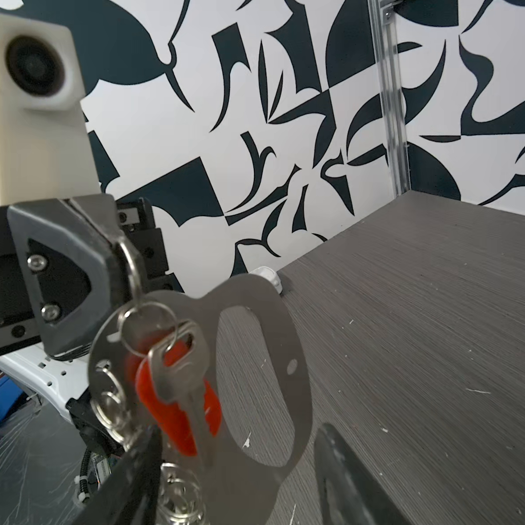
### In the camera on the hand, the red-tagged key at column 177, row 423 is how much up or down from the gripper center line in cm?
up by 0.7 cm

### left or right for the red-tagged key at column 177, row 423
left

